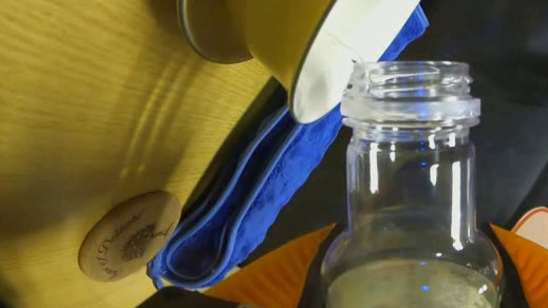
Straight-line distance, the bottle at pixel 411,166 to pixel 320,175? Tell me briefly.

I get 459 mm.

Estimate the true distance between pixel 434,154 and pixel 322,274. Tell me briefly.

About 59 mm apart.

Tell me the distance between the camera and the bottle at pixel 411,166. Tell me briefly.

Close to 86 mm.

